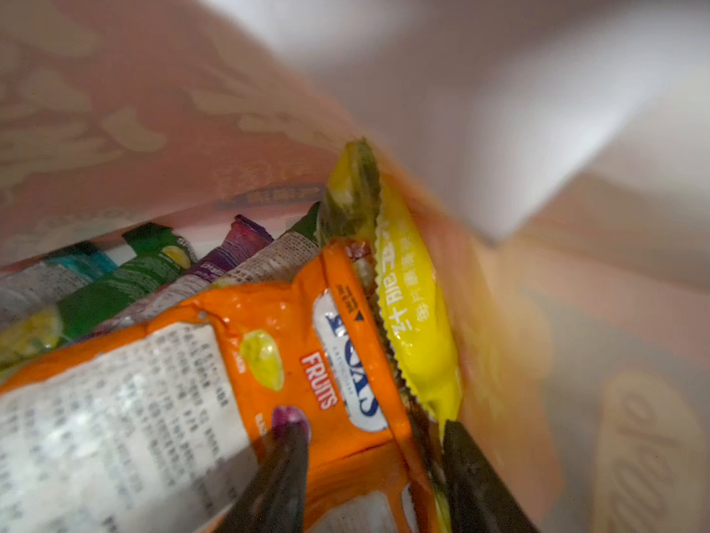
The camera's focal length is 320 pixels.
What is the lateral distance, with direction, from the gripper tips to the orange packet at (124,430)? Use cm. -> 5.6 cm left
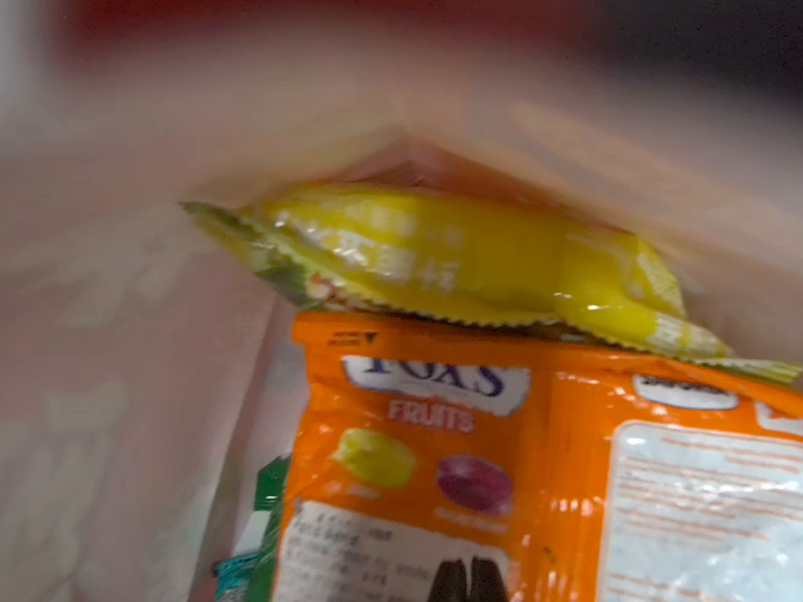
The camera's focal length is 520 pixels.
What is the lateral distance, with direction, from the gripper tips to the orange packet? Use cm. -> 4.5 cm right
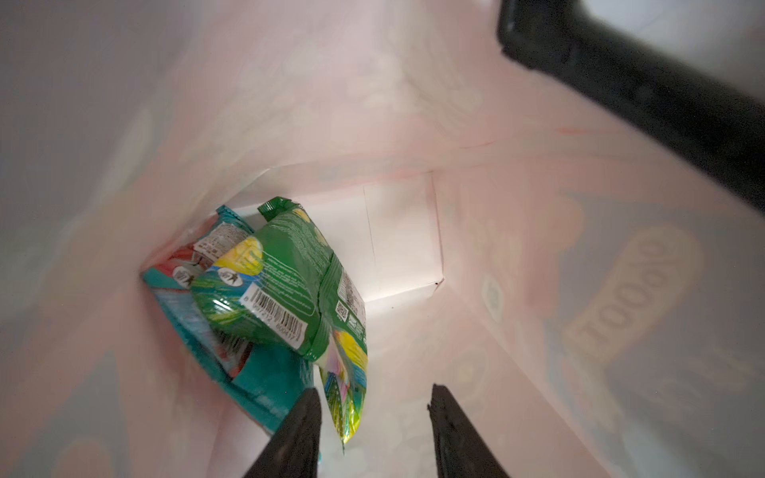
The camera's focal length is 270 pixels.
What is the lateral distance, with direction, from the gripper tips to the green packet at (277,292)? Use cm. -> 5.5 cm left
